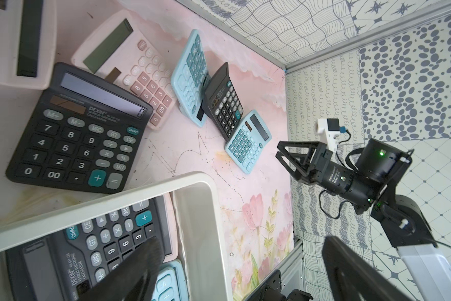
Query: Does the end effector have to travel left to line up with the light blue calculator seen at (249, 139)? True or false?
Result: False.
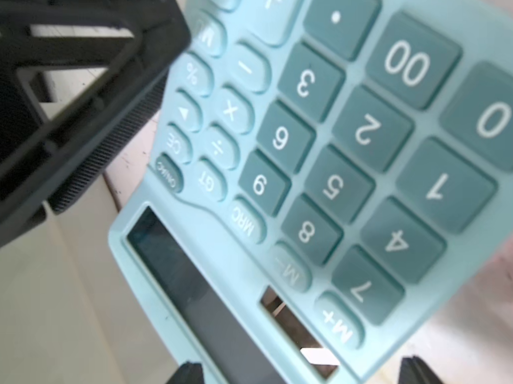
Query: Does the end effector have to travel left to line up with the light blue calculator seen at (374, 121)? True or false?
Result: False.
